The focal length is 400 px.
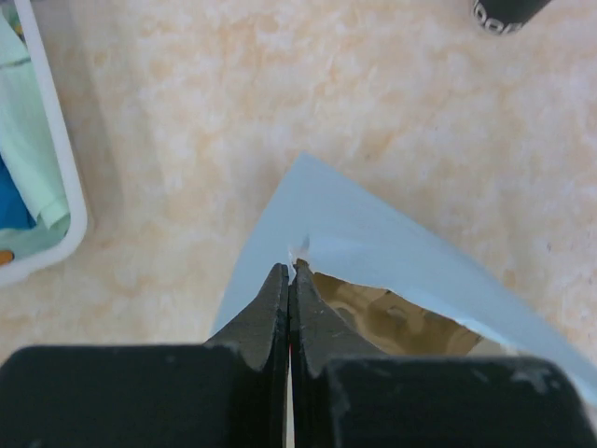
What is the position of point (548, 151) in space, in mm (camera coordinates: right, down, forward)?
(285, -83, 462)

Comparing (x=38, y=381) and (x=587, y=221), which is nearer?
(x=38, y=381)

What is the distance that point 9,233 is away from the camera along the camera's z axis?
0.411 metres

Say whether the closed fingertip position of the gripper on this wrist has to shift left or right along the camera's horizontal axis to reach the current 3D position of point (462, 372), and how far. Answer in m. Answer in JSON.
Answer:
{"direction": "right", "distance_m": 0.016}

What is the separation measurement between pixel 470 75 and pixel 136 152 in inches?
15.64

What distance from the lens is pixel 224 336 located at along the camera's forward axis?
0.083 meters

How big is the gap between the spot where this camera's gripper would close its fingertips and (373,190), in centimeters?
32.0

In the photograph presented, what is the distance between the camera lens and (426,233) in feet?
1.445

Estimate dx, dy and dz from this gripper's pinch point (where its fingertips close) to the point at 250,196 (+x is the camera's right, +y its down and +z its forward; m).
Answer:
(-0.051, -0.050, 0.301)

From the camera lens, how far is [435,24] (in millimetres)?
480

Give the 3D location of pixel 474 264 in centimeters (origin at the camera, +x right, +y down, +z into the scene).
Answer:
(19.2, 4.4, 44.4)

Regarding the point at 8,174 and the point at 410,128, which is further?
the point at 410,128

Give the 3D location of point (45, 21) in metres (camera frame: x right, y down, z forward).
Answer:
(-0.306, -0.245, 0.475)

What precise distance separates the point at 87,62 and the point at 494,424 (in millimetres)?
553

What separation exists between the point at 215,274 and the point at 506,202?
1.098 ft

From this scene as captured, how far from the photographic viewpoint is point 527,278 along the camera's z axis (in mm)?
443

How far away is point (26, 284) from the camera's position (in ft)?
1.424

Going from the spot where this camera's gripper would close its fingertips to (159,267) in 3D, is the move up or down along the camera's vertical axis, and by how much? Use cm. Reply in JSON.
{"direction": "down", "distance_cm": 2.8}

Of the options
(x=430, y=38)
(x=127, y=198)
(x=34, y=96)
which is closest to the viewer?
(x=34, y=96)

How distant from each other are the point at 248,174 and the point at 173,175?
0.281 feet

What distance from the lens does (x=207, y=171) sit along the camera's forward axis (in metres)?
0.453

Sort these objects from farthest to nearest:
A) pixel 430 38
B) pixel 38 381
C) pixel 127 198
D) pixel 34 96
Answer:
pixel 430 38
pixel 127 198
pixel 34 96
pixel 38 381

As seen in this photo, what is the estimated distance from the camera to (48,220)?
13.50 inches

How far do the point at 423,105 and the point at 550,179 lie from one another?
0.541 ft

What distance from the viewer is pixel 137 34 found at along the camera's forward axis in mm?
474

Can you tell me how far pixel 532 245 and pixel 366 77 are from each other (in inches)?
10.42

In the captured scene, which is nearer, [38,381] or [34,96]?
[38,381]
